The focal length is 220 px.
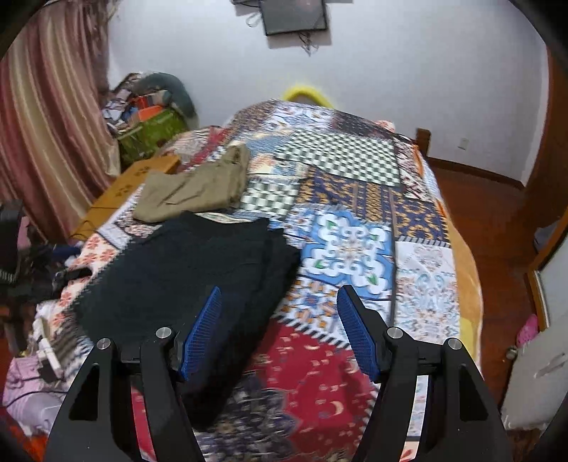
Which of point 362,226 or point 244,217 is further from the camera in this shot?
point 244,217

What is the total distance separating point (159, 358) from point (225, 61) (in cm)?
172.4

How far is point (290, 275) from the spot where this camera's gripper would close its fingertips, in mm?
125

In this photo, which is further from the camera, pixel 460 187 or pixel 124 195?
pixel 460 187

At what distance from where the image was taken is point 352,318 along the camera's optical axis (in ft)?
0.29

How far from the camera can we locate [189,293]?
224 millimetres

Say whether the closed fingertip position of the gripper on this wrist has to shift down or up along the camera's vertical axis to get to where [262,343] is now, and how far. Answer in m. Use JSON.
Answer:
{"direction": "down", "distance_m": 0.069}

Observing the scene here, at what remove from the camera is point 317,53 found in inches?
40.12

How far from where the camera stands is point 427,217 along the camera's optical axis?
11.94 inches

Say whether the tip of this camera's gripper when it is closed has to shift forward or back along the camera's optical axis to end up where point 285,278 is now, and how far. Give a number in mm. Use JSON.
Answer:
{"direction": "forward", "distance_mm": 110}

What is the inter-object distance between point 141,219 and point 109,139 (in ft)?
5.06

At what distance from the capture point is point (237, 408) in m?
0.14

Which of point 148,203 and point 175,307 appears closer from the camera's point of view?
point 175,307

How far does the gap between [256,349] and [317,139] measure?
51.7 centimetres

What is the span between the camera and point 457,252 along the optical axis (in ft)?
0.84

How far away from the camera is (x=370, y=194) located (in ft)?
1.28

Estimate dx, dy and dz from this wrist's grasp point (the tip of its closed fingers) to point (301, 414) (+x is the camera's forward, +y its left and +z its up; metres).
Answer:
(0.017, -0.020, -0.121)

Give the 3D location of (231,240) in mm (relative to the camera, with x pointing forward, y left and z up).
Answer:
(269, 57, -6)

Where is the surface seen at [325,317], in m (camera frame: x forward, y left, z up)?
(0.231, -0.053, -0.092)

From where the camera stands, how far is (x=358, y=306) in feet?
0.30

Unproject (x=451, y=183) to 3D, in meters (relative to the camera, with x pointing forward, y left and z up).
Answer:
(1.190, -1.251, 0.380)

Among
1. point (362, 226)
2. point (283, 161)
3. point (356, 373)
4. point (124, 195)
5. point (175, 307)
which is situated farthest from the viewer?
point (124, 195)

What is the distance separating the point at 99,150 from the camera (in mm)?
1216

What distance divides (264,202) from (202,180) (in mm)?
162

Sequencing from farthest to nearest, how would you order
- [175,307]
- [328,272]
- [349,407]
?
[328,272]
[175,307]
[349,407]

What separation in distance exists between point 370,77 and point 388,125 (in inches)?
27.10

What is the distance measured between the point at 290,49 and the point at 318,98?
40.2cm
